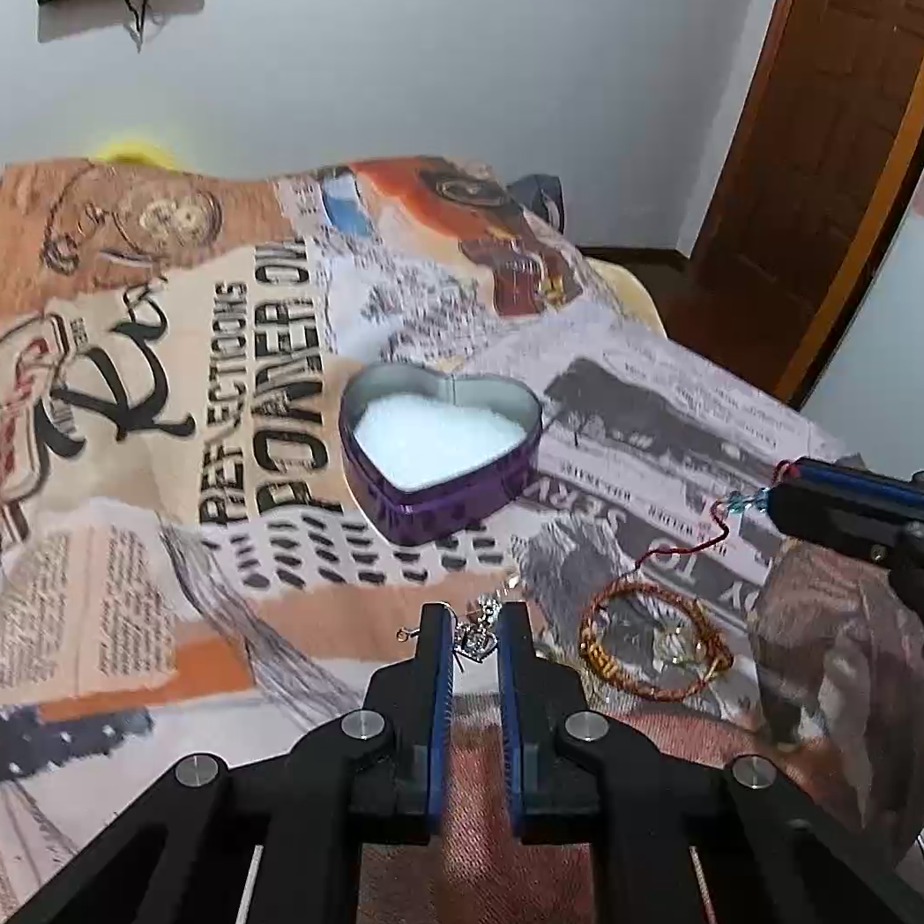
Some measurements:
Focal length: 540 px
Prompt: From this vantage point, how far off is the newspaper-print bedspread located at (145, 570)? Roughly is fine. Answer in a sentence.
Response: The newspaper-print bedspread located at (145, 570) is at a depth of 175 millimetres.

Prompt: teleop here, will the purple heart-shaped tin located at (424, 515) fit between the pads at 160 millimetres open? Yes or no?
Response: yes

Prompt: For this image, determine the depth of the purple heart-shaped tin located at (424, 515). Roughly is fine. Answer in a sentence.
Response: The distance from the camera to the purple heart-shaped tin located at (424, 515) is 230 millimetres.

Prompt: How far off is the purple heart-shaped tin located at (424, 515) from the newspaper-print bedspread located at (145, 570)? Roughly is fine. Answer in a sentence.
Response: The purple heart-shaped tin located at (424, 515) lies at a distance from the newspaper-print bedspread located at (145, 570) of about 118 millimetres.

